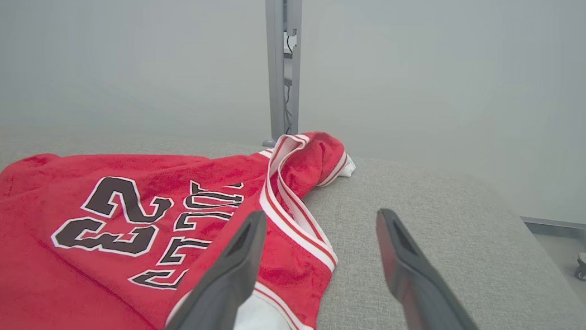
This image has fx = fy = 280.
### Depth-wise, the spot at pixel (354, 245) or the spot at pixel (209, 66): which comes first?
The spot at pixel (354, 245) sits closer.

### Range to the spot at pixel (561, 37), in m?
Roughly 0.518 m.

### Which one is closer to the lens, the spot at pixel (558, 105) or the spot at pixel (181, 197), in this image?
The closer one is the spot at pixel (181, 197).

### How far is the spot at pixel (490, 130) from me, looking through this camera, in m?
Somewhere near 0.648 m.

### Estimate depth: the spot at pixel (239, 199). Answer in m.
About 0.300 m from the camera.

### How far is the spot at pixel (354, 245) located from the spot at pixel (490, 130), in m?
0.599 m

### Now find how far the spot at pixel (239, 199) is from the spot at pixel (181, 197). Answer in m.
Roughly 0.062 m.

